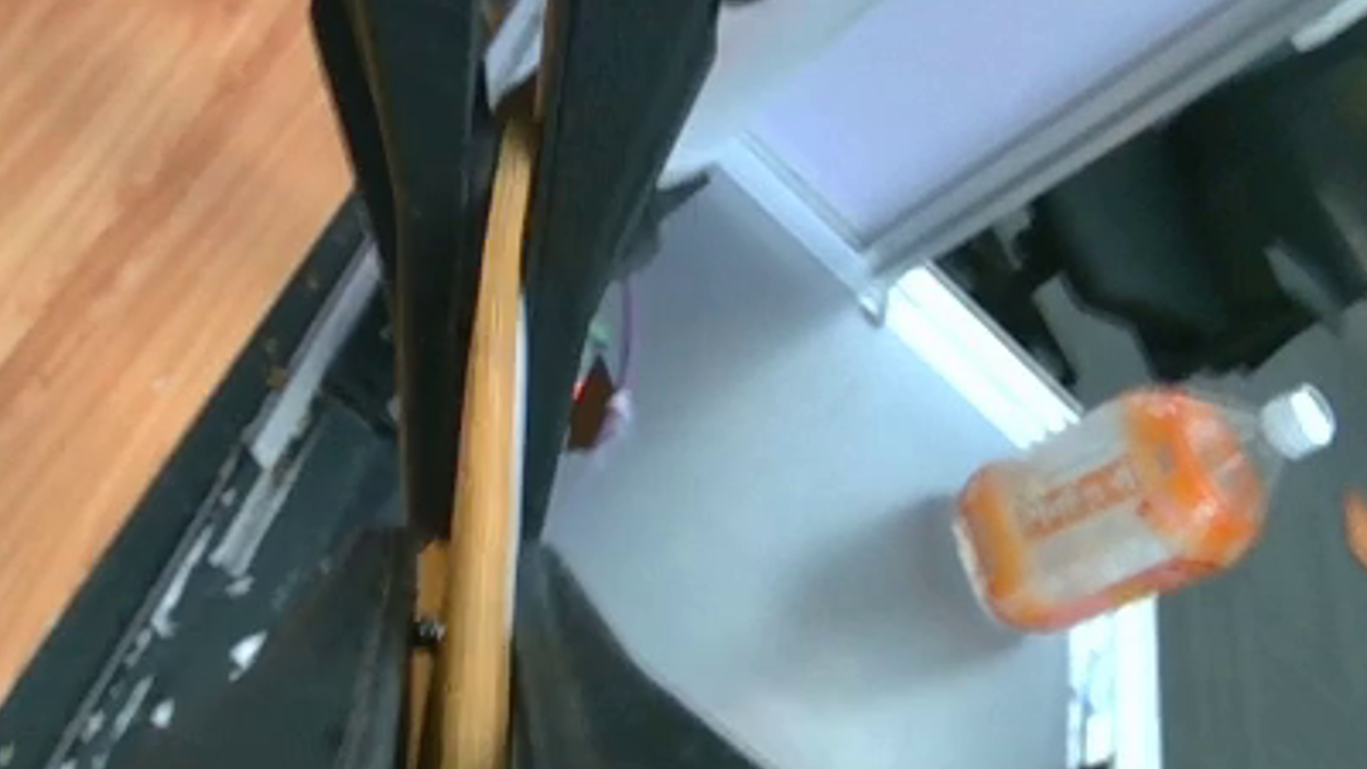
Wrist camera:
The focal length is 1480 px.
What's the minimum gripper opening that fits around the orange bottle, in centimetres? Answer: 10.4
How long is the orange bottle, measured along its longest visible side, in centimetres? Answer: 20.5
What depth does the camera see the orange bottle at, in centimetres? Answer: 80.2
